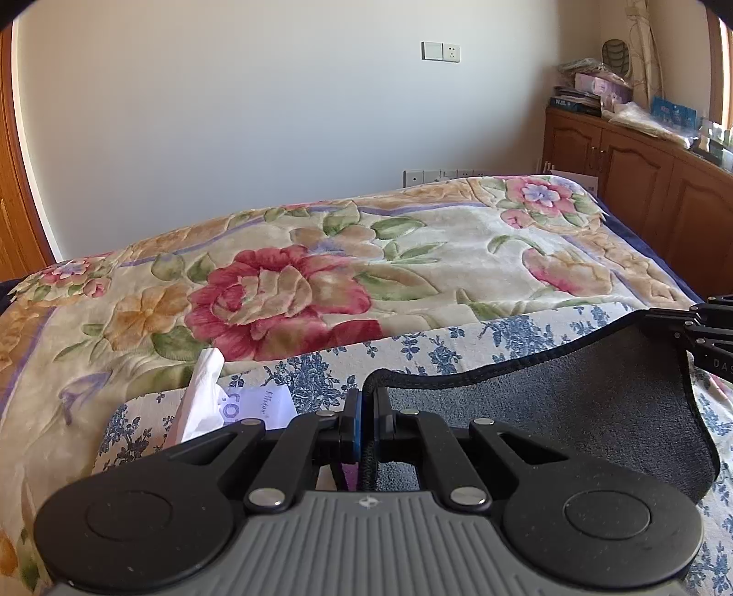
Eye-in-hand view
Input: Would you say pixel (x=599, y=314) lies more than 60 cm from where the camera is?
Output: No.
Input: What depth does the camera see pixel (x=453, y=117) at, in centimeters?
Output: 125
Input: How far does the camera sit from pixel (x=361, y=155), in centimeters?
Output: 129
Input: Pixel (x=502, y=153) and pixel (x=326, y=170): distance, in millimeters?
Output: 824
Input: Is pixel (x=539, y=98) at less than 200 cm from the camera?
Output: Yes.
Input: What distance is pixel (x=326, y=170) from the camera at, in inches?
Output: 51
